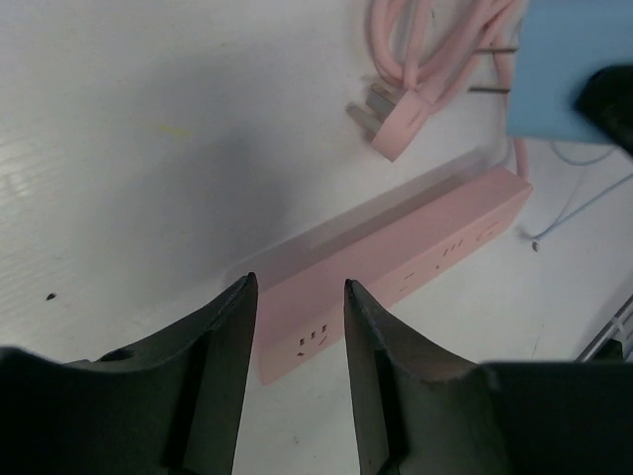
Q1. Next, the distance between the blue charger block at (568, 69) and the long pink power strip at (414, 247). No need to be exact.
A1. about 11 centimetres

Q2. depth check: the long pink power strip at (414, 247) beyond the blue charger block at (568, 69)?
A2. yes

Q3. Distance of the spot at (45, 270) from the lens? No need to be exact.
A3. about 15 centimetres

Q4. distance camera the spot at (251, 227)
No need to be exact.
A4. about 20 centimetres

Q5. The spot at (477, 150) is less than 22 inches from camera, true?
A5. yes

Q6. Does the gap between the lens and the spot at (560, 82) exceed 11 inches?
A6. no

